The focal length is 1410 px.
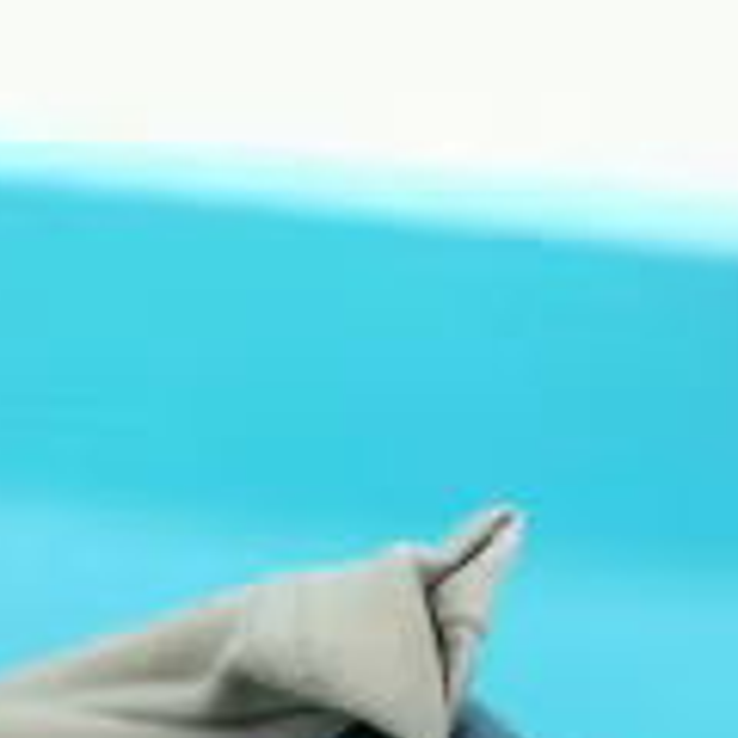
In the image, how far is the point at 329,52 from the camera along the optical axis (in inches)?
23.45

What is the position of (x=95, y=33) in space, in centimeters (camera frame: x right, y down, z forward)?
(-11.2, -13.6, 59.3)

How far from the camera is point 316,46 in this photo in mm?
596

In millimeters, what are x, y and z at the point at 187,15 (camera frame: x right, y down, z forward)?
(-75, -144, 596)

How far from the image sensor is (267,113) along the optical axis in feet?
1.94

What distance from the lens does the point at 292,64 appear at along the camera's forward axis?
0.59 m

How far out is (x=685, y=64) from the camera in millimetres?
600

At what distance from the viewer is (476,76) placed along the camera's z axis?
0.60 metres

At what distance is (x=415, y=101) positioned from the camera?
23.38 inches

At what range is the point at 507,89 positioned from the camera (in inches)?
23.46

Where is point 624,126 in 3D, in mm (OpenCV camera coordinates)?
(105, -99, 595)

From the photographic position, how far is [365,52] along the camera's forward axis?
59.6 centimetres
